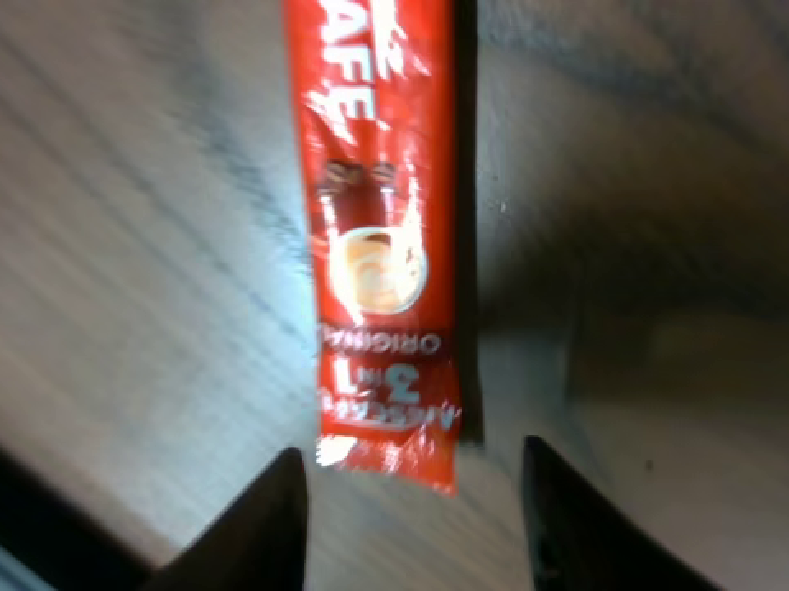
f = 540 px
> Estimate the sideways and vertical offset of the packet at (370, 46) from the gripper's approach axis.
0.2 in left, 2.8 in up
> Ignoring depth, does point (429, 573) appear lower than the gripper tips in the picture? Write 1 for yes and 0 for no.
1
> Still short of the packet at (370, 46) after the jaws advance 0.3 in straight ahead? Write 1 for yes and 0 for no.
1
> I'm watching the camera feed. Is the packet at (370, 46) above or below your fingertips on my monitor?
above
